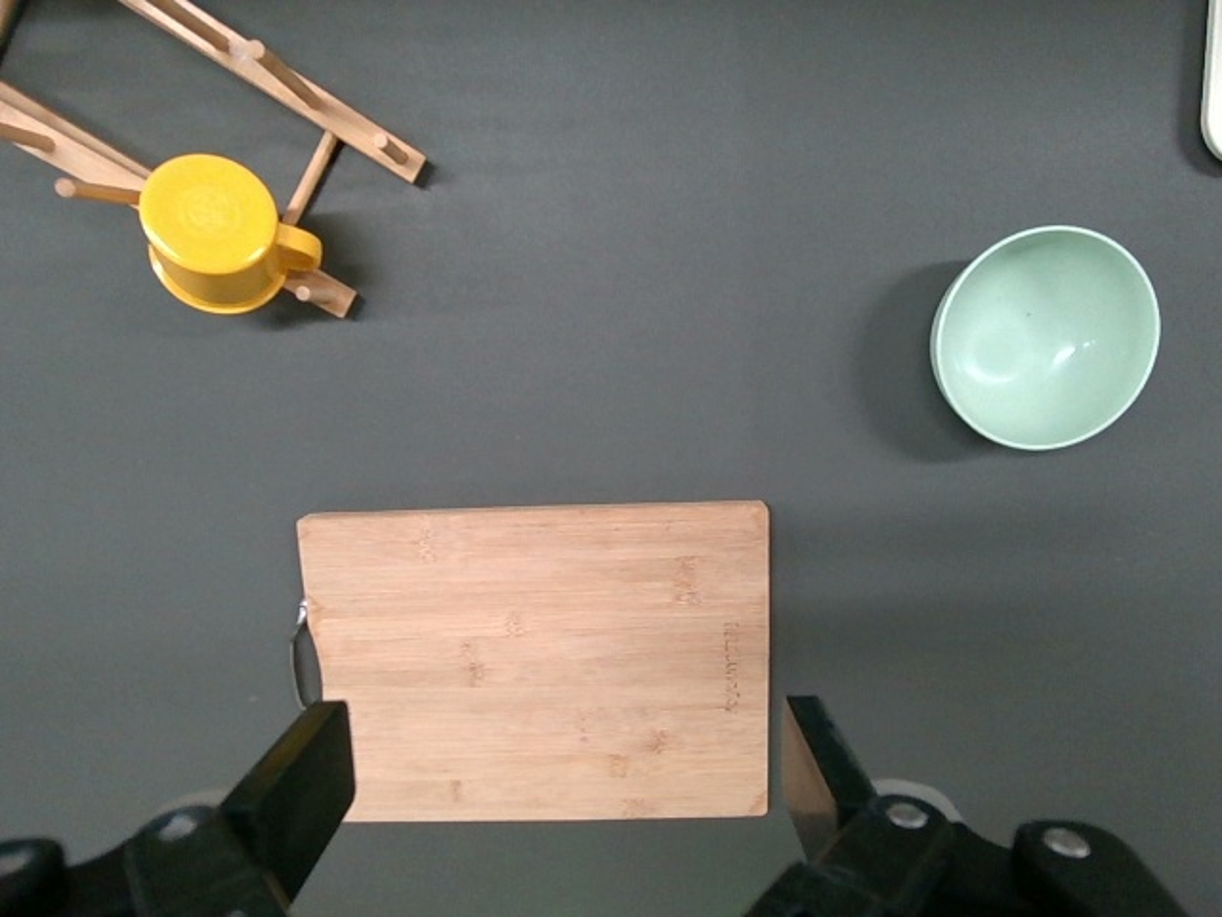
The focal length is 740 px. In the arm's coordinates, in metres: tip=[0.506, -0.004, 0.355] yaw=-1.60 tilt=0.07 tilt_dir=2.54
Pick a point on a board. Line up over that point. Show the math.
Board: pixel (541, 663)
Where the gripper would land: (620, 480)
Error right in the picture ≈ -0.060 m
Error up in the picture ≈ -0.132 m
Picture right, in the arm's axes = (cos(yaw), sin(yaw)) = (cos(-1.60), sin(-1.60)) = (-0.029, -1.000)
Picture up, in the arm's axes = (-sin(yaw), cos(yaw)) = (1.000, -0.029)
Move = error right · picture right + error up · picture up = -0.060 · (-0.029, -1.000) + (-0.132) · (1.000, -0.029) = (-0.130, 0.064) m
Target = tip + move = (0.506, -0.004) + (-0.130, 0.064) = (0.376, 0.060) m
Distance to move = √((-0.130)² + 0.064²) = 0.145 m
Lined up before moving (within 0.02 m)? 0.145 ≥ 0.02, so no
